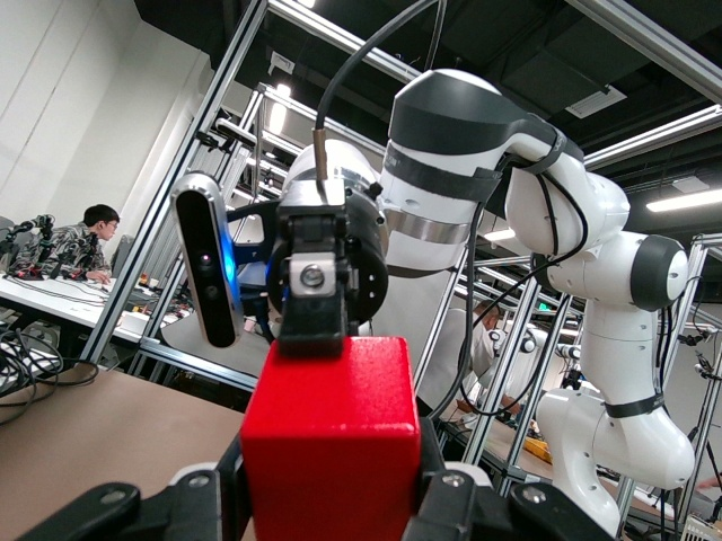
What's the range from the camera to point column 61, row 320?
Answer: 173.2 centimeters
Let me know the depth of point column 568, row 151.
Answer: 53.8 centimeters
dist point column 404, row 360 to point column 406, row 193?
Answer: 27.4 centimeters
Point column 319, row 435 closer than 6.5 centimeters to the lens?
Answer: No
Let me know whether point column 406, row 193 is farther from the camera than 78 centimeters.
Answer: No
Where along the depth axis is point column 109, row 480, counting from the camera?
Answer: 67.7 centimeters
